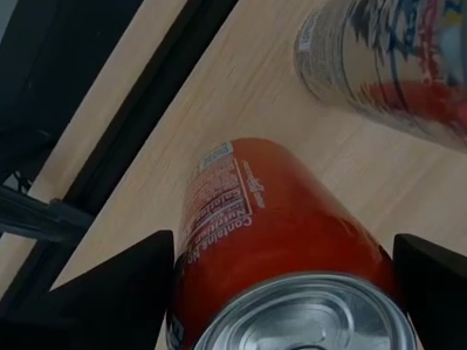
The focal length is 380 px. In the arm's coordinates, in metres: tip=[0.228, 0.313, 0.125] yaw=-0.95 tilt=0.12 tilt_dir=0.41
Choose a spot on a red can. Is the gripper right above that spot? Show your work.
Red can: at (269, 231)
Where the gripper would land: (294, 253)
Gap right in the image ≈ -0.008 m
Gap up in the image ≈ 0.014 m
Image right, in the arm's axes = (cos(yaw), sin(yaw)) = (cos(-0.95), sin(-0.95)) = (0.582, -0.813)
Image up, in the arm's axes = (-sin(yaw), cos(yaw)) = (0.813, 0.582)
Move = gap right × image right + gap up × image up = -0.008 × (0.582, -0.813) + 0.014 × (0.813, 0.582) = (0.007, 0.015) m
Goal = tip + move = (0.228, 0.313) + (0.007, 0.015) = (0.235, 0.328) m
Length of the move = √(0.007² + 0.015²) = 0.017 m
Lined up (within 0.02 m)? 0.017 < 0.02, so yes
